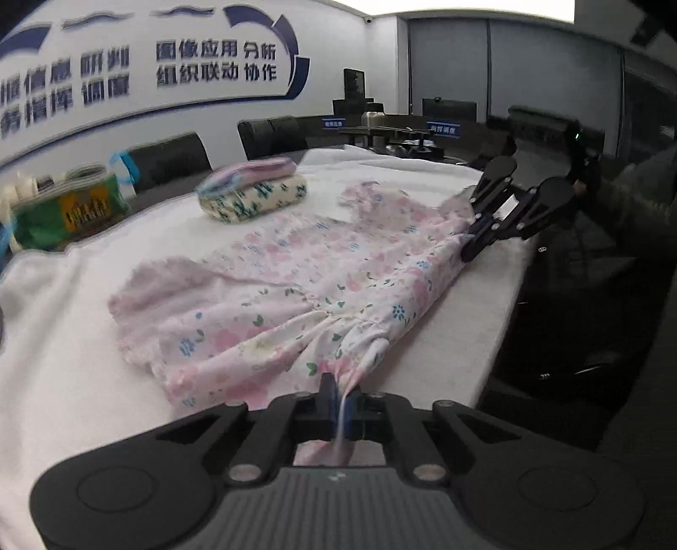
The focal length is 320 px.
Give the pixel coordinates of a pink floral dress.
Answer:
(305, 279)

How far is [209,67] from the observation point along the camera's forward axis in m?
2.10

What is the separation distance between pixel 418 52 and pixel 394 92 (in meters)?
0.78

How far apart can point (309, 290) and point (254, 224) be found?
10.18 inches

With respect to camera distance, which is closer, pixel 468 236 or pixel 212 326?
pixel 212 326

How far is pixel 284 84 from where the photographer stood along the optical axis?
9.210 ft

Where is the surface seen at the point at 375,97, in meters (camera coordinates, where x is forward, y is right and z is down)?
(3.777, 0.553, -3.008)

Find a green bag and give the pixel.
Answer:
(68,211)

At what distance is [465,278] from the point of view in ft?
1.01

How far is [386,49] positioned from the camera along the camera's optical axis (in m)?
3.33

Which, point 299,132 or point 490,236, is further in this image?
point 299,132

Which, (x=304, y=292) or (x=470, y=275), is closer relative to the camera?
(x=304, y=292)

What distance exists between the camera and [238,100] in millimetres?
2514

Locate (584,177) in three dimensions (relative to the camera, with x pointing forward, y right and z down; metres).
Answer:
(0.255, 0.285, -0.148)

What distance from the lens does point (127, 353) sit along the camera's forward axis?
8.07 inches

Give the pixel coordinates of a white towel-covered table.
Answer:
[63,372]

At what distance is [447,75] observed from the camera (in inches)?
129.51

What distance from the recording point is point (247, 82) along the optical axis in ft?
8.15

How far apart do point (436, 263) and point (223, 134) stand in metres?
3.08

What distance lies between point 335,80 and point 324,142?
1.66 metres
